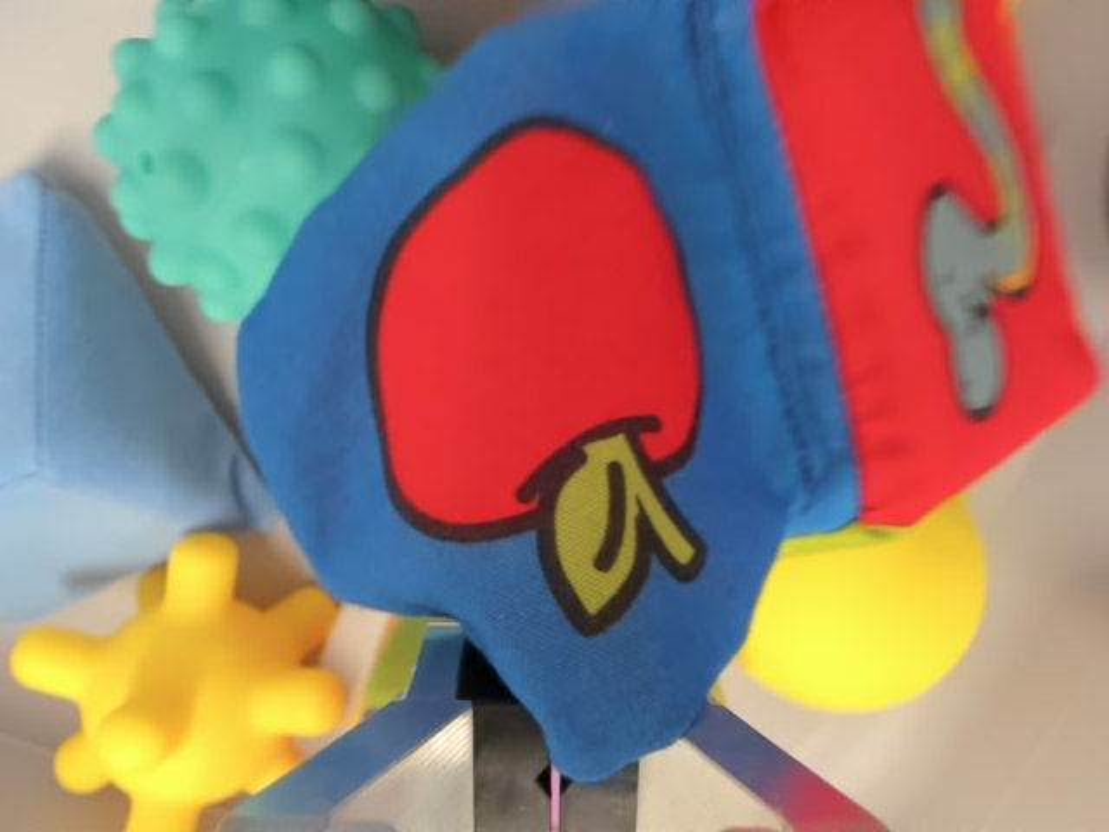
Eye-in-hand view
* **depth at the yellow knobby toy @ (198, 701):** 8 inches.
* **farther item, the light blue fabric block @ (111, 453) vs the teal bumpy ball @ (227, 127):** The light blue fabric block.
